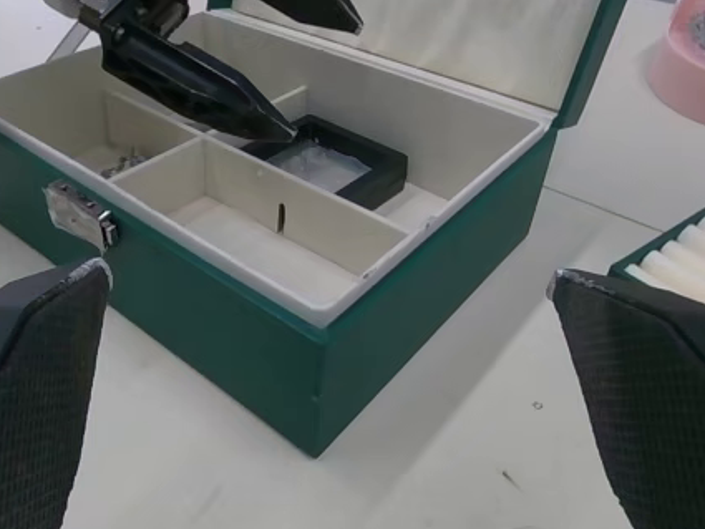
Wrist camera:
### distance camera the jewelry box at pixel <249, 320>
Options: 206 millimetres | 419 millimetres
206 millimetres

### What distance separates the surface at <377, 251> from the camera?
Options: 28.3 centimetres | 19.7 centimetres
28.3 centimetres

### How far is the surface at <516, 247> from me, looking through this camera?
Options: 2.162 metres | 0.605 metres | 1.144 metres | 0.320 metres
0.320 metres

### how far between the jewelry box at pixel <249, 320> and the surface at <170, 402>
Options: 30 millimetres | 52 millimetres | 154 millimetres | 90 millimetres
52 millimetres

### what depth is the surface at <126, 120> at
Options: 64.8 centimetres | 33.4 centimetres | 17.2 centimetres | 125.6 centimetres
33.4 centimetres

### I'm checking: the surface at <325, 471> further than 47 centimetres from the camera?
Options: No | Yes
No

